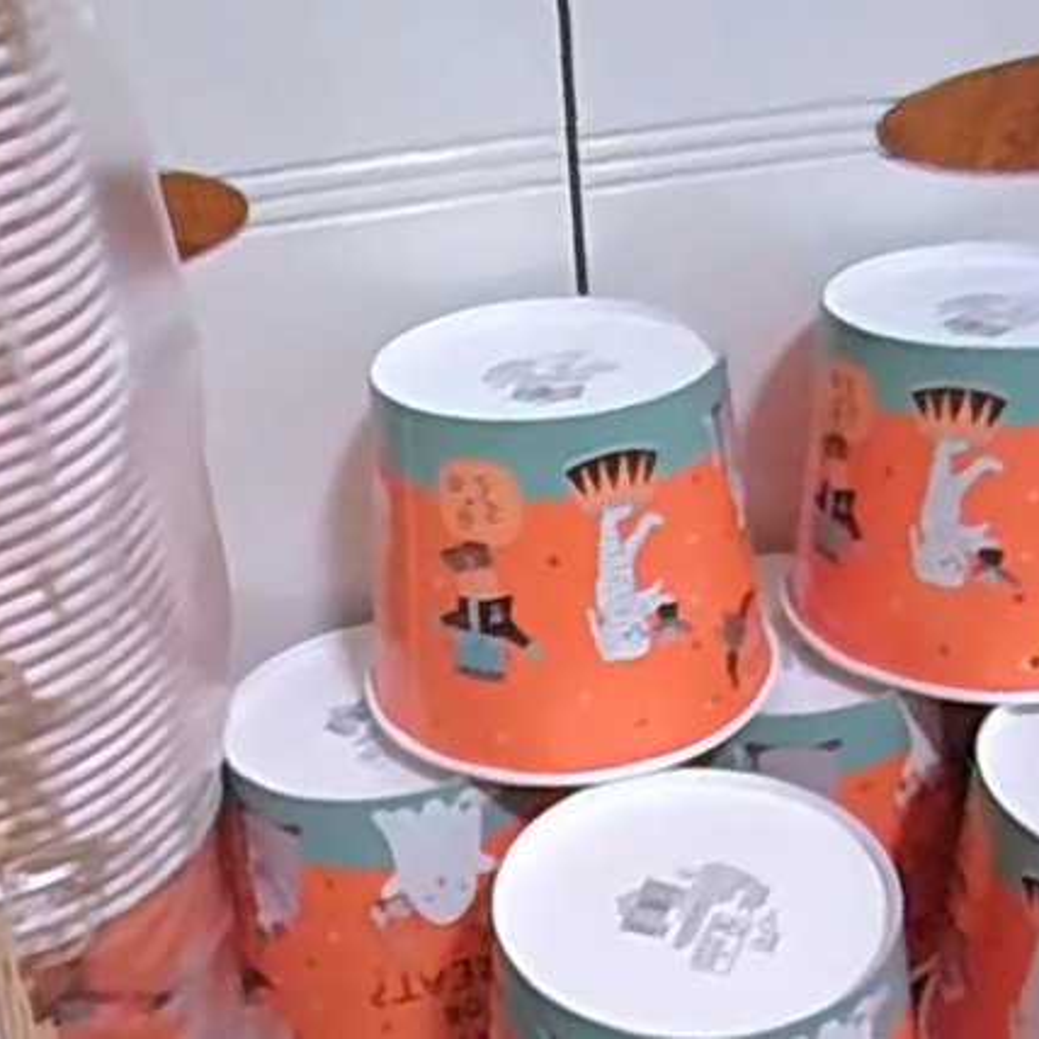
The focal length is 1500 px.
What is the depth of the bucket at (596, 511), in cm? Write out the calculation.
Edges: (572, 296), (572, 787)
True size ≈ 18.9 cm
Apparent size = 787 - 296 = 491 px
Depth = focal length * true size / apparent size = 1500 * 18.9 / 491 = 57.7 cm
